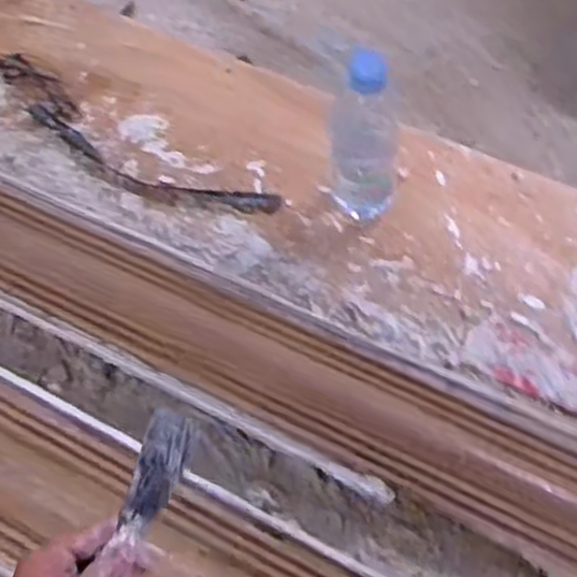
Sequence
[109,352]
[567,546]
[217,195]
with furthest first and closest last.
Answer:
[217,195], [109,352], [567,546]

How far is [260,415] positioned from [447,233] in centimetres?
27.6

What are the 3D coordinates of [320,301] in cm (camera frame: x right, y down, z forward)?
(3.3, 1.3, 87.6)

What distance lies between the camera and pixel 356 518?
785mm

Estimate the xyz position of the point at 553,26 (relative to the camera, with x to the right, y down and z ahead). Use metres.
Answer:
(0.615, -0.609, 1.917)

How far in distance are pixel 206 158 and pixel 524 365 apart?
0.419 m

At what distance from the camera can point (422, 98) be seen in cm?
203.5

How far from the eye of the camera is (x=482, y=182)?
90.9cm

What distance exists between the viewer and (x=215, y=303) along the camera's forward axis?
0.870 metres

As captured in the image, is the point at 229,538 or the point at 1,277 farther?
the point at 1,277

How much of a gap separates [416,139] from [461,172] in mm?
64

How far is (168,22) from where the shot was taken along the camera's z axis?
6.912ft

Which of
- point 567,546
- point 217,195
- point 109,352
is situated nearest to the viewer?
point 567,546

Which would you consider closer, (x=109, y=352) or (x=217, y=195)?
(x=109, y=352)

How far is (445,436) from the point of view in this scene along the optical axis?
77.7cm

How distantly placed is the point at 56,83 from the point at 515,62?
4.187 ft

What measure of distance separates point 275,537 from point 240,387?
0.146m

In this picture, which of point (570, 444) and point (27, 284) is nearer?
point (570, 444)

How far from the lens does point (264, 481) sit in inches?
31.34

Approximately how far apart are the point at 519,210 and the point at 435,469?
297 mm

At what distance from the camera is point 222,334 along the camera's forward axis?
84.9 cm

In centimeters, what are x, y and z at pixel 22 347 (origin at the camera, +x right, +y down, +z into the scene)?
(-27.7, 6.1, 85.7)

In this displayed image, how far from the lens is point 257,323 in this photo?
0.851 m
